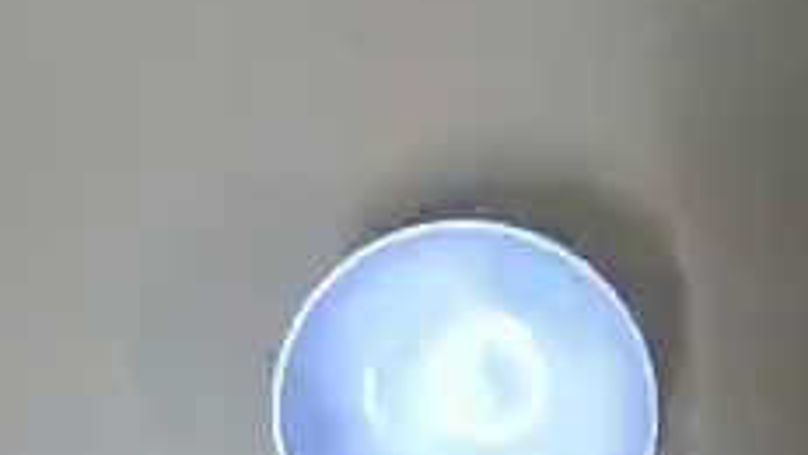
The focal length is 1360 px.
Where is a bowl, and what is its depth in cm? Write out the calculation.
Location: (466, 376)
Endpoints: (274, 411), (655, 411)
Apparent size = 655 - 274 = 381 px
Physical size ≈ 13.8 cm
Depth = focal length * physical size / apparent size = 1360 * 13.8 / 381 = 49.3 cm
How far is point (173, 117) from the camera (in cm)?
52.3
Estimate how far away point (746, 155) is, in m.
0.521
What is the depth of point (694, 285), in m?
0.527
